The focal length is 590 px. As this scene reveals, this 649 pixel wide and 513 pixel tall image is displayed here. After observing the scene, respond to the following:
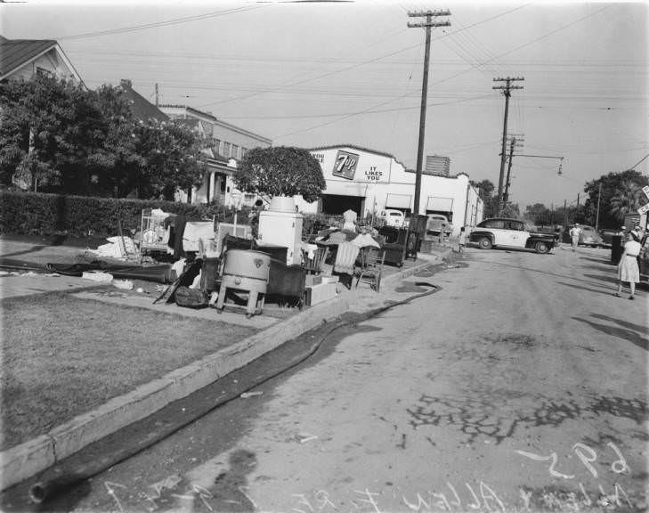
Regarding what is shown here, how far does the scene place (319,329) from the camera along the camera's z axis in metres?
8.74

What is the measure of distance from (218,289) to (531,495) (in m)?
6.01

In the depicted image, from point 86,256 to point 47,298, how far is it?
5.16 meters

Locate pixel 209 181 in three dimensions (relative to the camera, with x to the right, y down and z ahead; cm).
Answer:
(-759, -497, 3888)

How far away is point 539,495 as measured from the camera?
3.53 metres

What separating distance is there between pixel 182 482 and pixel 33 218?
16.3m

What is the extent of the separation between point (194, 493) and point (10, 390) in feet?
6.39

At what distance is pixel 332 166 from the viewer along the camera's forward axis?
5050 centimetres

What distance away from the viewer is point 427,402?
5156 millimetres

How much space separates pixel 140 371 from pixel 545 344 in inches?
206

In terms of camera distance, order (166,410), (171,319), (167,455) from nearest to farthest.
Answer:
(167,455) < (166,410) < (171,319)

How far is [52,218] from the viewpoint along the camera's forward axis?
17875 mm

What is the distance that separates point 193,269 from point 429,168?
153ft

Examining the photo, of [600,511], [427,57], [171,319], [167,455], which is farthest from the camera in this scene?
[427,57]

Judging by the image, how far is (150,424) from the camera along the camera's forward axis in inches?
179

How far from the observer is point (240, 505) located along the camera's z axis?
10.9 feet

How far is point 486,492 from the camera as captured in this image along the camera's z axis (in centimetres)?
354

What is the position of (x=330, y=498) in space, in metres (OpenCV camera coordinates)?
(0.04, 1.41, 3.42)

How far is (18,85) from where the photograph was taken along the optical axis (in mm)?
18859

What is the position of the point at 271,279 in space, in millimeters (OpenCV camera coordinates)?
(-793, 337, 8734)

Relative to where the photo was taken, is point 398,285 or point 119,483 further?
point 398,285

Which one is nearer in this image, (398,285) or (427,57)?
(398,285)

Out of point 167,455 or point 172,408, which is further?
point 172,408
